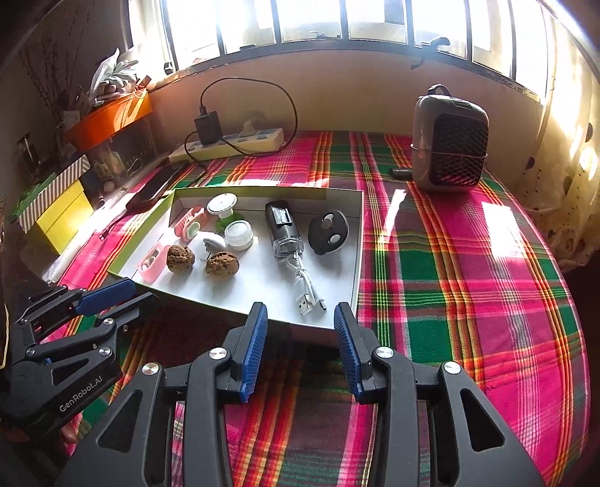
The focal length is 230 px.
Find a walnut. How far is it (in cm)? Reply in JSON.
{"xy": [180, 257], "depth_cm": 19.7}
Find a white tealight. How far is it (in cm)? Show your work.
Location: (238, 232)
Edges: (225, 240), (252, 231)
Apparent size = sqrt((252 - 225)^2 + (240 - 231)^2) = 28 px
Real size ≈ 2.9 cm
Depth = focal length * real size / apparent size = 230 * 2.9 / 28 = 23.8 cm
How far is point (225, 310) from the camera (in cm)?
14.3
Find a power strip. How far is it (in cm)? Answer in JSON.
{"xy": [261, 141], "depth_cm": 38.9}
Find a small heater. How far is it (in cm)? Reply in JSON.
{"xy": [449, 146], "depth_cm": 21.5}
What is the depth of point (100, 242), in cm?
28.2
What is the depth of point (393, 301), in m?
0.173
